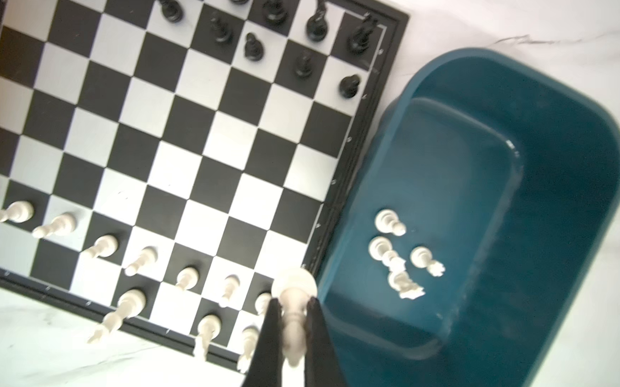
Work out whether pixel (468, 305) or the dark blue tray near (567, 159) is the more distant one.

pixel (468, 305)

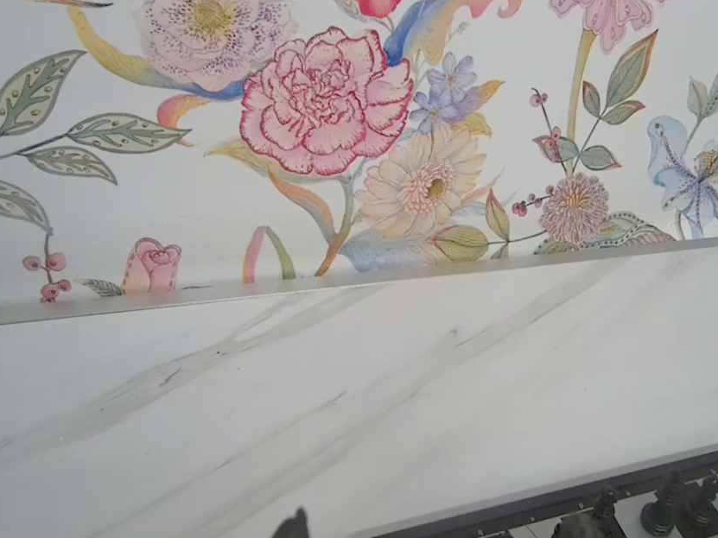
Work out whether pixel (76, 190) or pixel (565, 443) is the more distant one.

pixel (76, 190)

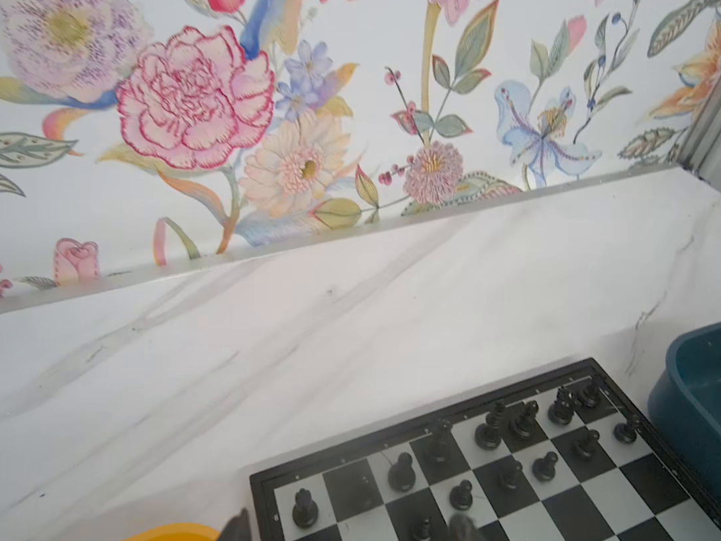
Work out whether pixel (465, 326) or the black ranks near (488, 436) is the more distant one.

pixel (465, 326)

